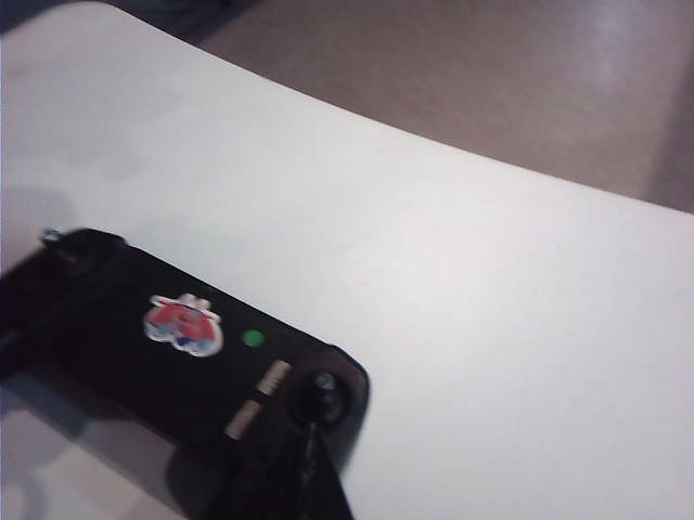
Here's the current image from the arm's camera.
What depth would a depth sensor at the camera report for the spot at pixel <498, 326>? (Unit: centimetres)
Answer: 30.5
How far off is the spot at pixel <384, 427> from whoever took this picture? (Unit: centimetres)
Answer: 26.8
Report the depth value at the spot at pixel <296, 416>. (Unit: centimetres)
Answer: 23.1
